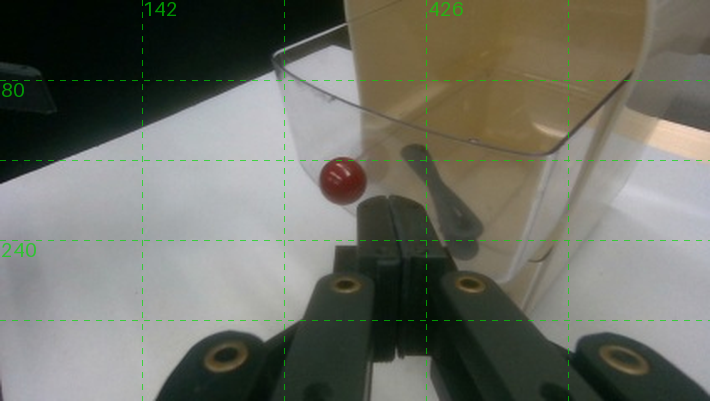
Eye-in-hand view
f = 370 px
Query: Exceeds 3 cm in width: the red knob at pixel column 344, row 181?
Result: no
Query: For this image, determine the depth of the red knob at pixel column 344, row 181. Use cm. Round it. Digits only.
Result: 13
